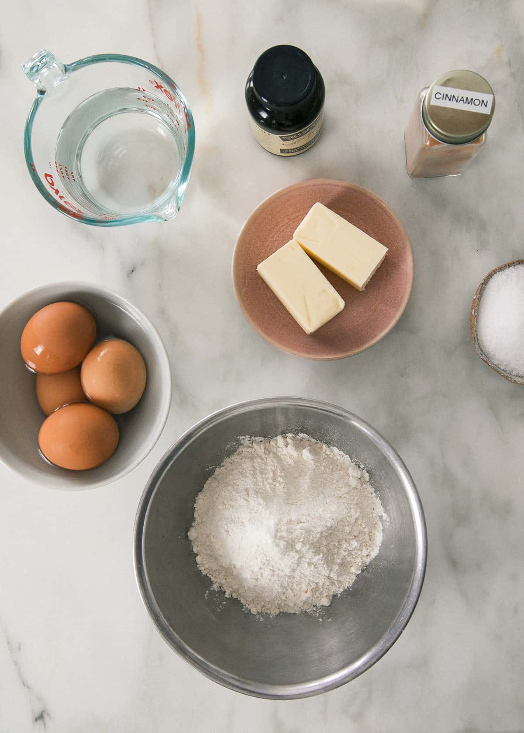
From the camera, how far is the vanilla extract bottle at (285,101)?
42.9 centimeters
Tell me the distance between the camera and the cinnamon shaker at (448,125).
43.4 centimeters
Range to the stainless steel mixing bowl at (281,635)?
46.6 centimeters
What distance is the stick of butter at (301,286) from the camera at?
46.5 centimeters
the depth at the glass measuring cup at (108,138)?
49.8 centimeters
